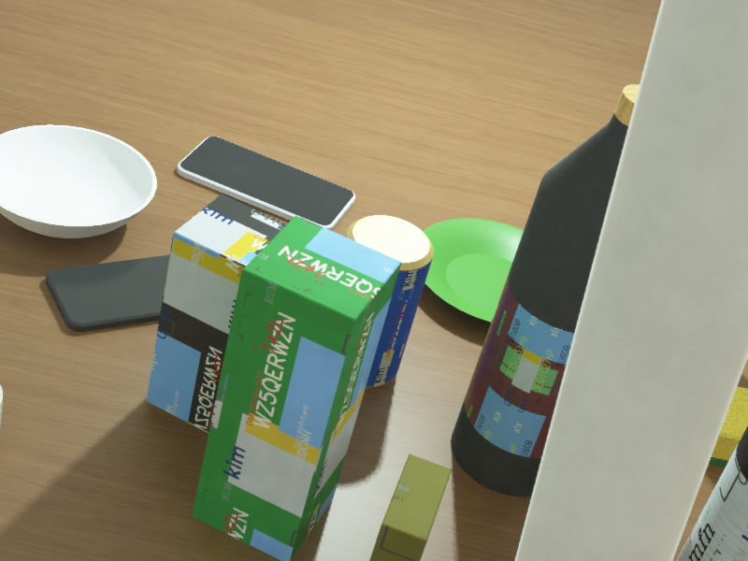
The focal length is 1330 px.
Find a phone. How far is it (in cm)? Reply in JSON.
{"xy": [266, 182], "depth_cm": 121.0}
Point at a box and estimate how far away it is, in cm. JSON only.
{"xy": [292, 384], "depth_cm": 79.1}
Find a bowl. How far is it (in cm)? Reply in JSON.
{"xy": [71, 180], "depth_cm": 115.1}
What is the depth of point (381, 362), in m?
1.01
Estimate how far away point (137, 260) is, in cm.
107.8
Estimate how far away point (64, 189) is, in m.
1.14
